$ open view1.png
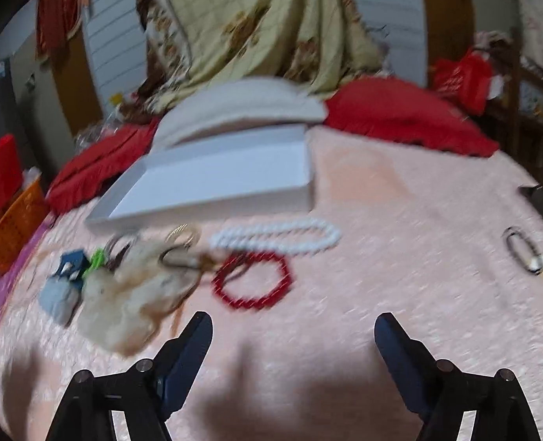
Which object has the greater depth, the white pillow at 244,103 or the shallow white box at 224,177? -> white pillow
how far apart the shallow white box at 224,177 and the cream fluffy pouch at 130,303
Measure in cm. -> 21.0
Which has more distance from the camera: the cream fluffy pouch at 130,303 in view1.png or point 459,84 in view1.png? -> point 459,84 in view1.png
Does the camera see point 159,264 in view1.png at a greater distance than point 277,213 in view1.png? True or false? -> false
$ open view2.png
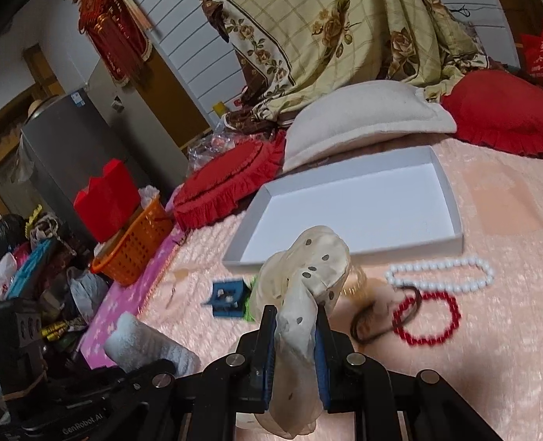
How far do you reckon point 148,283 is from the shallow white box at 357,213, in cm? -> 51.4
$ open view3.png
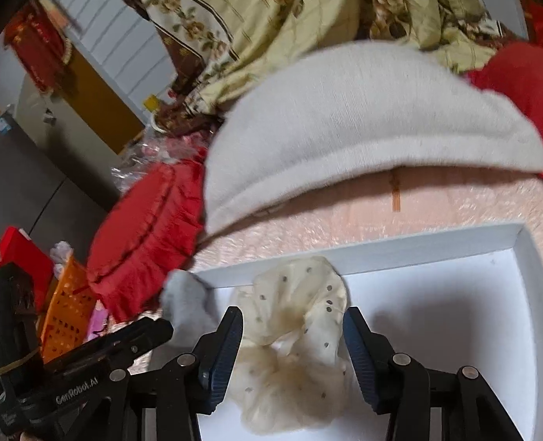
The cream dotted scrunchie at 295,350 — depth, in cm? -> 13.6
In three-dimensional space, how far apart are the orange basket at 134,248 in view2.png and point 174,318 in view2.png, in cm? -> 34.2
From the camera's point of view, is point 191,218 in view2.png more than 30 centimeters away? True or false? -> true
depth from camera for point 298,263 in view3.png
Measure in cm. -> 17.8
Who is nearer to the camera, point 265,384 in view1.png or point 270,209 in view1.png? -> point 265,384 in view1.png
